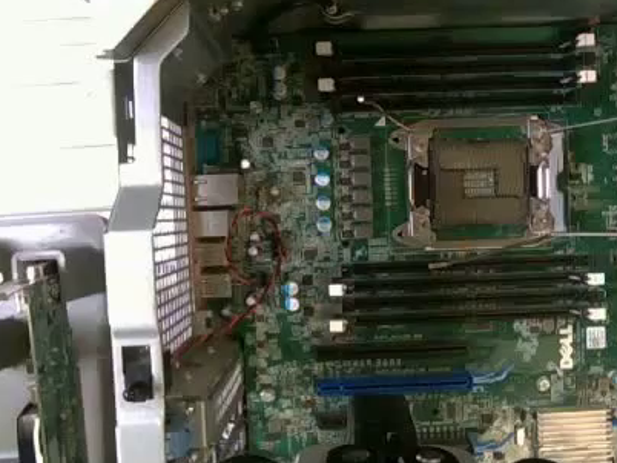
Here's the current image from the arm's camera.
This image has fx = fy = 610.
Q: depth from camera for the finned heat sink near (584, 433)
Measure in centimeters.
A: approximately 35.3 centimeters
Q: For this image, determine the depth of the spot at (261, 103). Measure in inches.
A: approximately 14.2 inches
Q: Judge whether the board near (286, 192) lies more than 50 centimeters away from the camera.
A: no
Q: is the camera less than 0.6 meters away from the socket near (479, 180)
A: yes
